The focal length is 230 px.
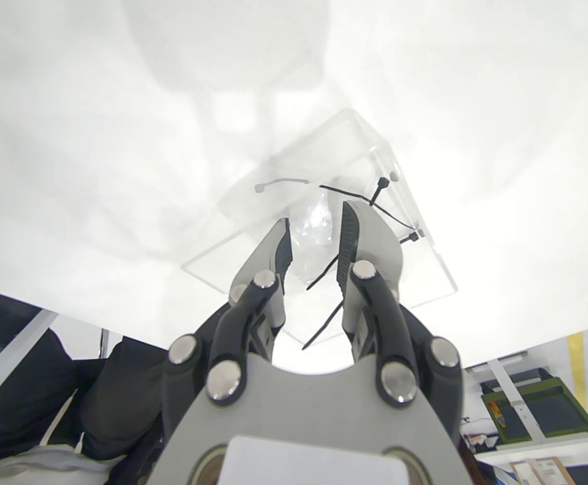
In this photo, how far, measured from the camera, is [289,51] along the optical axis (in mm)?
81

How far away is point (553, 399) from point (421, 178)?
9.427 feet

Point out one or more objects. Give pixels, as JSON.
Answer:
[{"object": "clear flat acrylic tray", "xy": [356, 132]}]

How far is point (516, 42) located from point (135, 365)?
0.874 m

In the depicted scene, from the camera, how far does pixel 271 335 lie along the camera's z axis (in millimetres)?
90

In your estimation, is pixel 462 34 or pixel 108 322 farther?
pixel 108 322

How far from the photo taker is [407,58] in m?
0.079

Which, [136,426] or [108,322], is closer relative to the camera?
[108,322]

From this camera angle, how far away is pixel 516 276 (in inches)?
6.72

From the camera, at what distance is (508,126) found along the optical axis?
0.311ft

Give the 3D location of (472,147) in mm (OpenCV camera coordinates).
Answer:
(90, -48, 102)

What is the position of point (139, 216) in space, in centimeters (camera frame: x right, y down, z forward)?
(-8.7, -1.6, 13.9)

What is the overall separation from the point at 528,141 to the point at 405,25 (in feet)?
0.281

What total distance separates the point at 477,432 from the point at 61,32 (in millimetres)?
4221

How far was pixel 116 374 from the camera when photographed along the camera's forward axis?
67.5cm

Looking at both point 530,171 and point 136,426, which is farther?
point 136,426

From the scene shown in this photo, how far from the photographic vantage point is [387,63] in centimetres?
8.1

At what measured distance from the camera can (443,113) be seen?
0.092 meters
